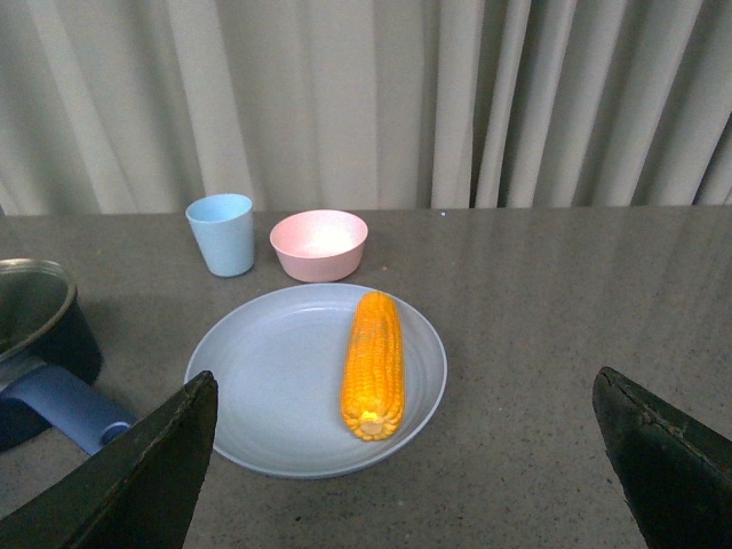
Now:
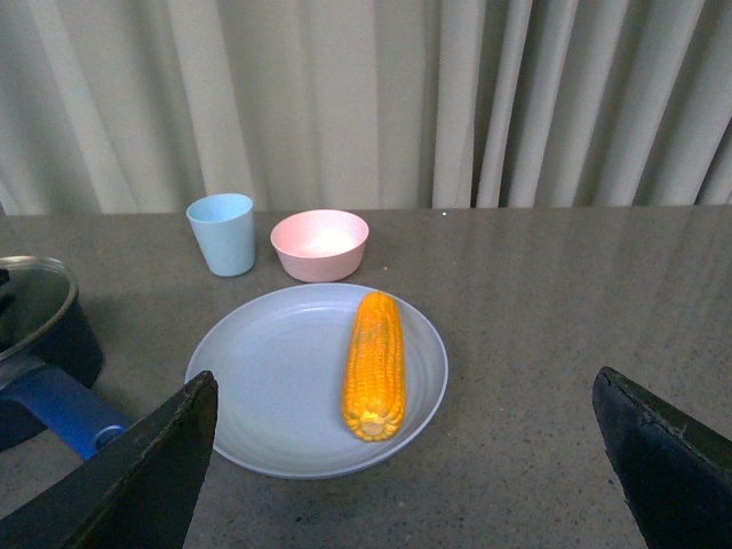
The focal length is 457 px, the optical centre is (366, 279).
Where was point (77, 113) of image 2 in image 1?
[76, 114]
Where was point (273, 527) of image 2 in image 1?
[273, 527]
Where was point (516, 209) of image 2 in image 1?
[515, 209]
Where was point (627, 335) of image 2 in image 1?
[625, 335]
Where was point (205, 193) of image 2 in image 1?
[204, 194]
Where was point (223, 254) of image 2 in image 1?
[222, 254]
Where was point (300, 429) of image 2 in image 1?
[299, 429]
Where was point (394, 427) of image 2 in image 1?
[393, 426]
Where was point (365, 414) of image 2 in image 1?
[364, 414]
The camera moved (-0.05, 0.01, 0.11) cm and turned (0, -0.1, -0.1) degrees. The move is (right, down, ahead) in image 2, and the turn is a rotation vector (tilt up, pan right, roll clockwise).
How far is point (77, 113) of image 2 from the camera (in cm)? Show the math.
Match in image 1: (76, 114)
Lens distortion: small
Corrected for the turn = (76, 114) rotated by (0, 0.1, 0.1) degrees = (77, 114)
Disparity in y = 114 - 113 = 1 px, too small to triangulate
Estimated depth ≈ 62.1 cm
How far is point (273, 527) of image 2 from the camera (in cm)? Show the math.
Match in image 1: (273, 527)
Lens distortion: small
Corrected for the turn = (273, 527) rotated by (0, 0.1, 0.1) degrees = (273, 527)
Disparity in x = 273 - 273 = 0 px, too small to triangulate
Estimated depth ≈ 30.2 cm
